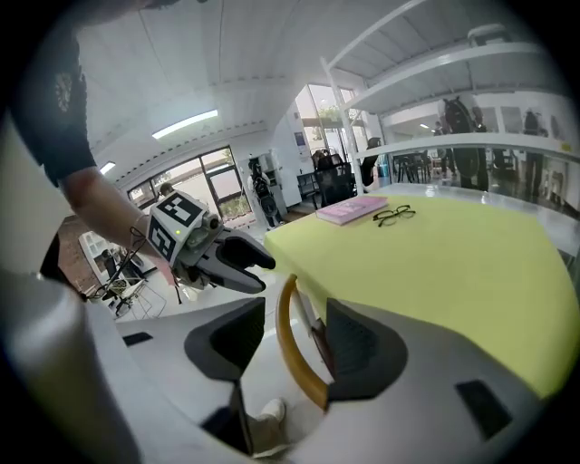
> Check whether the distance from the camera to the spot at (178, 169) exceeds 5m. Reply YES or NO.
NO.
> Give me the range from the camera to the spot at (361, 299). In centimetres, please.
16.7cm.
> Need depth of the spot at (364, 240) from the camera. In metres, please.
0.296m.
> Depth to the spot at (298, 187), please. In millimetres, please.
4018mm.
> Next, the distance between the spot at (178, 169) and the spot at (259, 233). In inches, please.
122.6in.
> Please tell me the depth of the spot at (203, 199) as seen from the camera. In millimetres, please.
3590mm.
